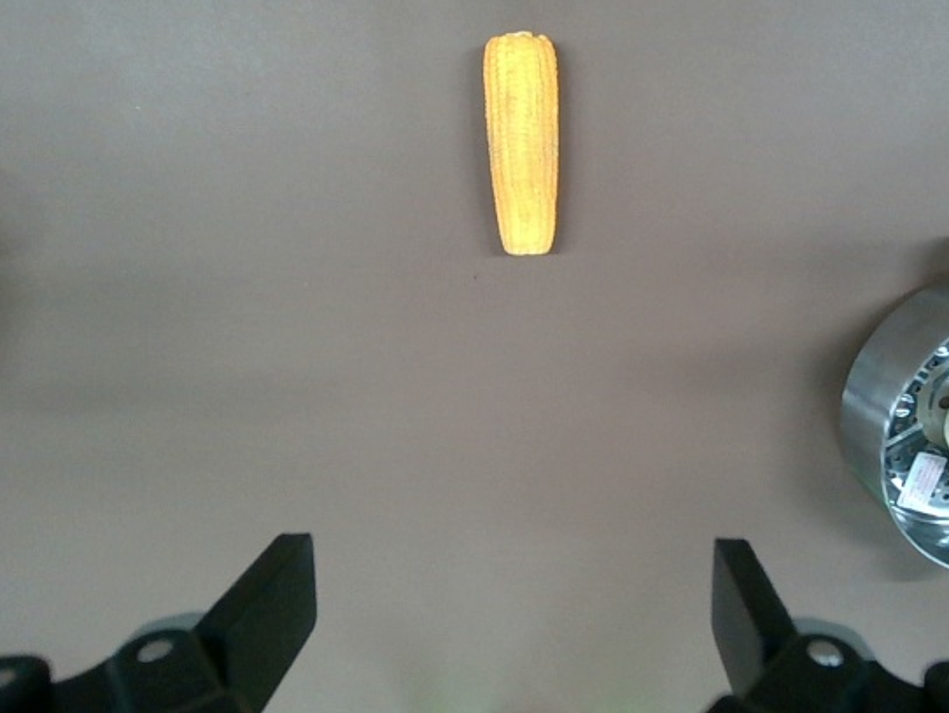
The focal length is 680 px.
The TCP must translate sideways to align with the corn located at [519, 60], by 1.7 cm left.
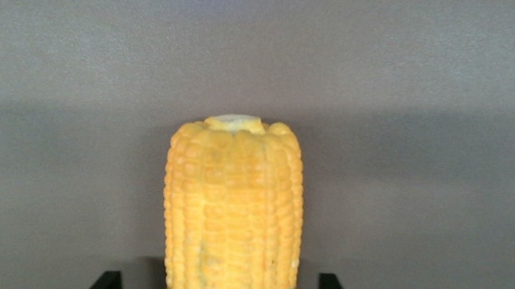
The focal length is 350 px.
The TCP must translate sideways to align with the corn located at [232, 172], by 0.6 cm right.
